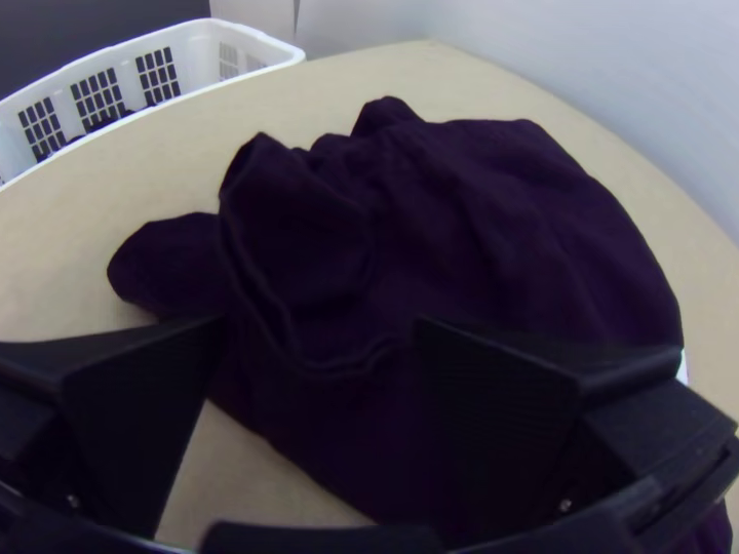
Q1. What depth does the camera see the point at 53,205 at, in cm?
A1. 18.9 centimeters

Q2. Is the gap between the camera and the rumpled cloth at 488,237 smaller than 5.8 centimeters? True or false?
A2. false

Q3. Identify whichever of the point at 315,96 and the point at 540,42 lies farther from the camera.
A3. the point at 540,42

Q4. What depth would a depth sensor at the camera report for the point at 68,287, in cm?
A4. 15.4 centimeters

Q5. Report the depth value at the point at 336,401. Measure in cm.
A5. 12.0 centimeters

Q6. For the log: distance between the rumpled cloth at 488,237 and the point at 489,285, in cm?
A6. 2.0 centimeters

Q7. The point at 489,285 closer than 30 centimeters to the lens? True or false?
A7. true

Q8. The point at 152,39: less than 30 centimeters from camera? True or false?
A8. false

